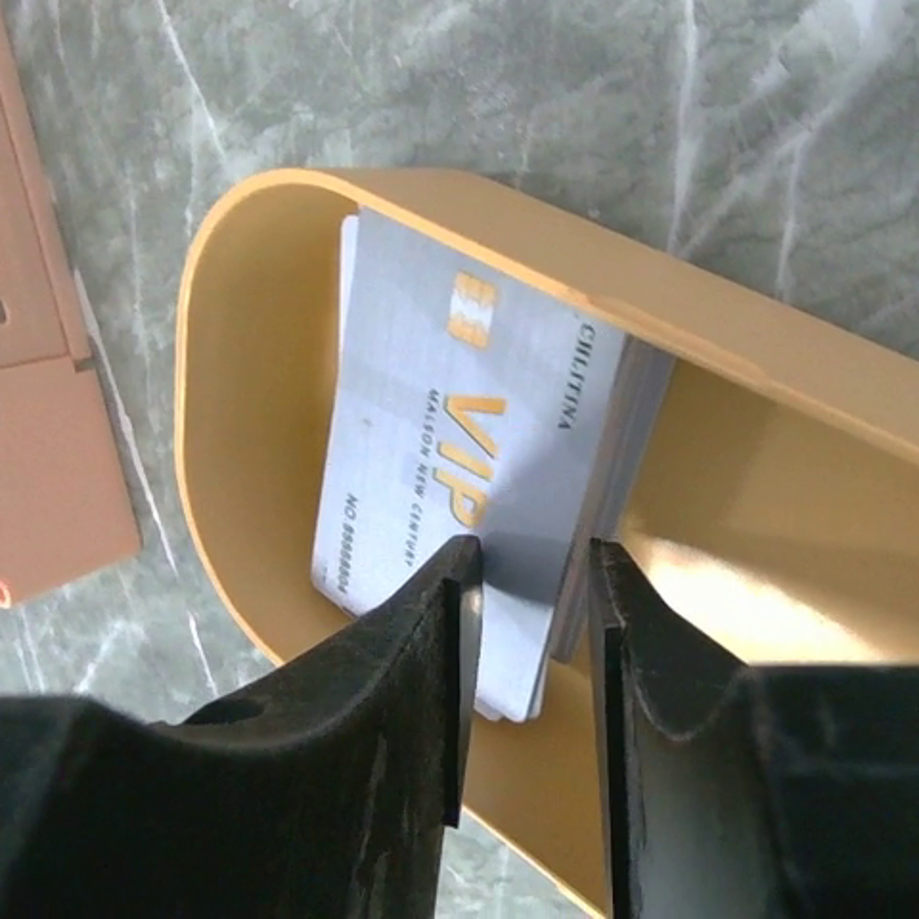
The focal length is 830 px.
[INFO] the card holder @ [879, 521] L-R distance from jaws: Right 5.8 cm
